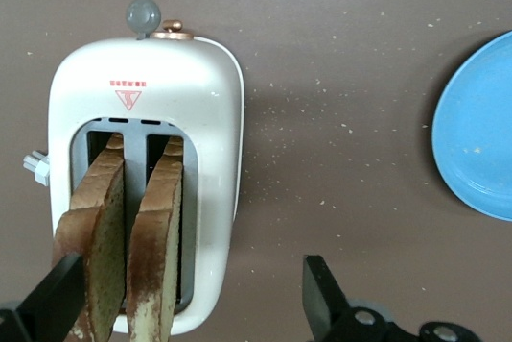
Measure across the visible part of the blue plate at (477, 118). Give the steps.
Physical size ≈ 16.3 cm
Opposite edges: (477, 51), (477, 209)
Size in the image = 209 − 51 = 158 px
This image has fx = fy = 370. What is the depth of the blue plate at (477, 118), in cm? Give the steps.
Distance from the camera = focal length × physical size / size in the image = 370 × 16.3 / 158 = 38.2 cm
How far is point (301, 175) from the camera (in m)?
0.411
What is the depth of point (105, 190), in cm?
22.0
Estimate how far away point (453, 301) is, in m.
0.428
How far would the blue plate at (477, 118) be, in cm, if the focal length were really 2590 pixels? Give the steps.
Distance from the camera = focal length × physical size / size in the image = 2590 × 16.3 / 158 = 267.2 cm
